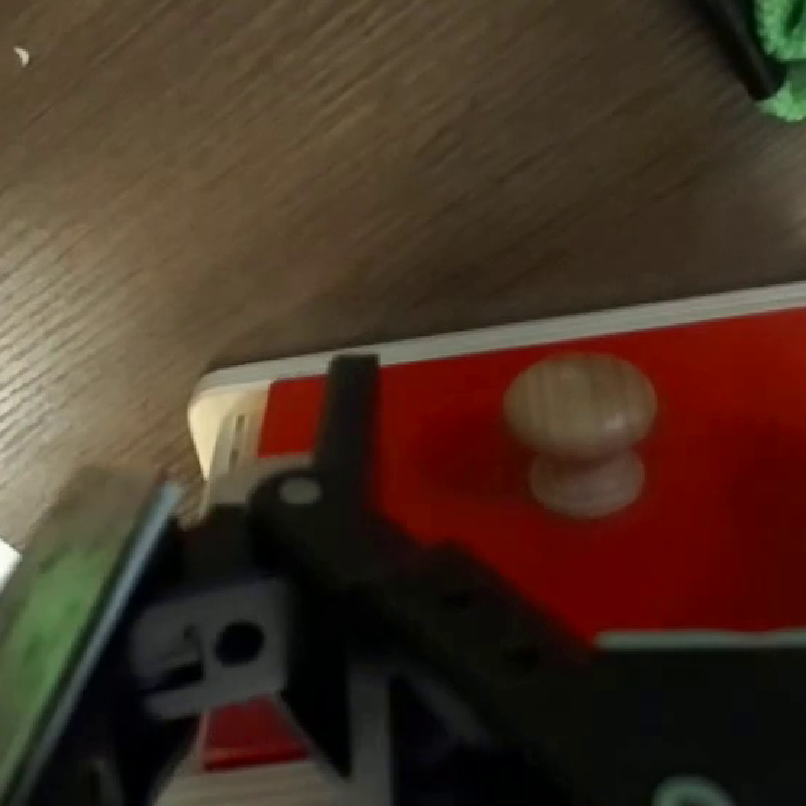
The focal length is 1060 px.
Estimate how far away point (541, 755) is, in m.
0.076
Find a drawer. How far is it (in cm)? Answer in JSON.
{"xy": [750, 471], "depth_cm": 16.5}
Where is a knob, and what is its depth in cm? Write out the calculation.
Pixel: (579, 408)
Endpoints: (580, 352), (580, 521)
Size in the image = 521 - 352 = 169 px
Physical size: about 2.7 cm
Distance from the camera = focal length * physical size / size in the image = 1060 * 2.7 / 169 = 16.9 cm
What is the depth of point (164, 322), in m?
0.220
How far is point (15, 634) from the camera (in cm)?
9.5
